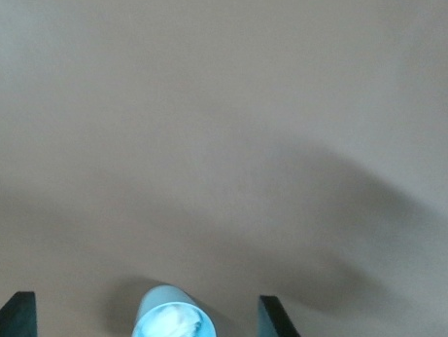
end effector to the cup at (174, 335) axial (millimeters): 212
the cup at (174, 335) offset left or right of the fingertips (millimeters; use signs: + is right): +13
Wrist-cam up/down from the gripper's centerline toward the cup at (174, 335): down
